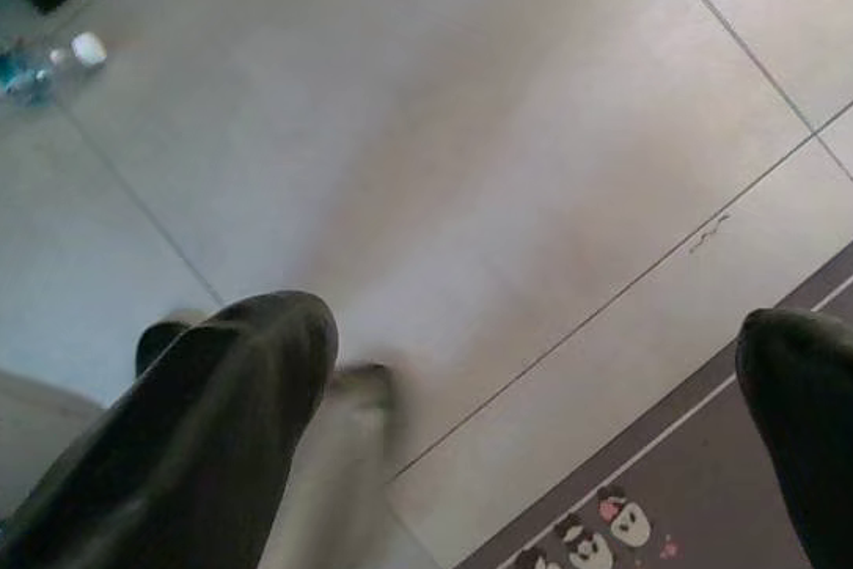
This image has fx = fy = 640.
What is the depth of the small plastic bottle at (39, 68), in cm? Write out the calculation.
Actual size ≈ 5.2 cm
Edge pixels: (33, 46), (48, 101)
Size in pixels = √((48 − 33)² + (101 − 46)²) = 57 px
Distance from the camera = focal length × actual size ÷ size in pixels = 640 × 5.2 ÷ 57 = 58.4 cm
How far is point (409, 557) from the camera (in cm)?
63.3
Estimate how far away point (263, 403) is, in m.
0.077
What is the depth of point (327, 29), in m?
0.611
